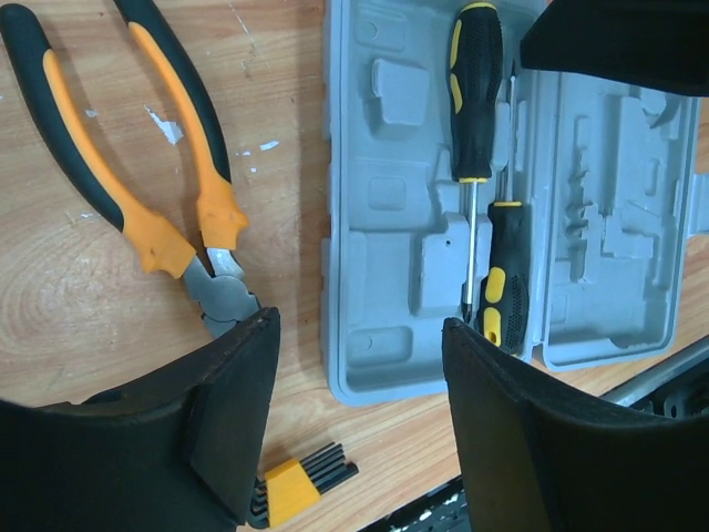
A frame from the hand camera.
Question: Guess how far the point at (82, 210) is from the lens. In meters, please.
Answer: 0.170 m

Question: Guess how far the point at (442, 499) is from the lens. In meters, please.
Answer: 0.262 m

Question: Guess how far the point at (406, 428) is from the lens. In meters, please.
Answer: 0.244 m

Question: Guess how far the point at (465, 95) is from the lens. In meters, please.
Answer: 0.206 m

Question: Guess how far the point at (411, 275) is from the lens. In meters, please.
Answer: 0.221 m

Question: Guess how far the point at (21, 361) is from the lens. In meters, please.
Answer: 0.169 m

